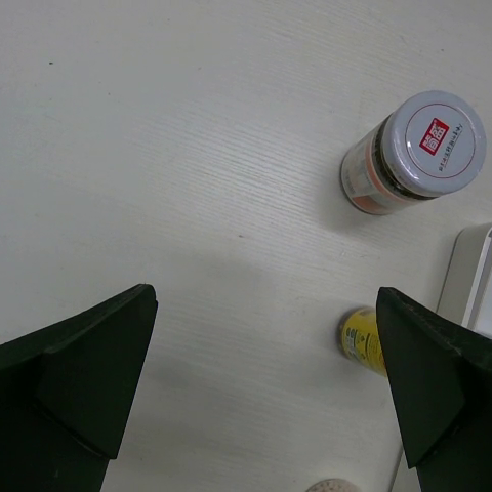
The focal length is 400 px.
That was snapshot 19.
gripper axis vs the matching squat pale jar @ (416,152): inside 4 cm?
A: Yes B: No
B: No
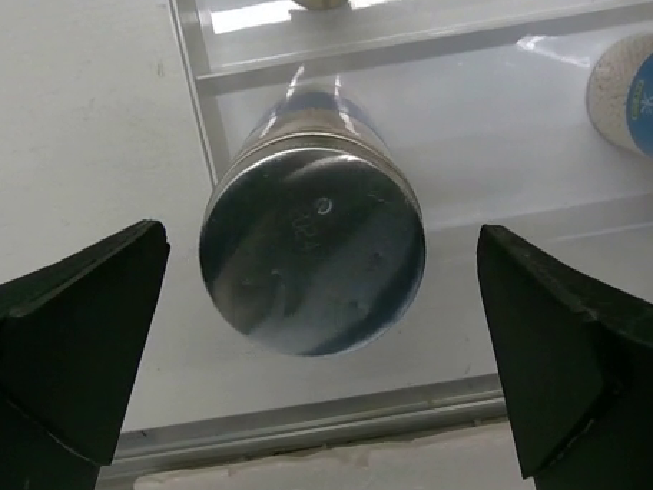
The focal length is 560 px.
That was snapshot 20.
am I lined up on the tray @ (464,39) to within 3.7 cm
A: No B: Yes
A: No
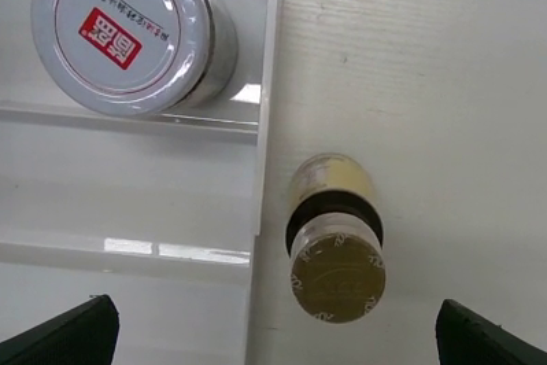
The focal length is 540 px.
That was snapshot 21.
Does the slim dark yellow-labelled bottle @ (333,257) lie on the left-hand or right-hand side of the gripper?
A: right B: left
A: right
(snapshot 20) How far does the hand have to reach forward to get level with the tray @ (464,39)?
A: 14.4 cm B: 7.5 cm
A: 14.4 cm
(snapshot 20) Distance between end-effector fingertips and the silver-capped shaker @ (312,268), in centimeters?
0.9 cm
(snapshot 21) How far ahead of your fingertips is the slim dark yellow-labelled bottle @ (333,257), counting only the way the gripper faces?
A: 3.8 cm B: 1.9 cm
B: 1.9 cm
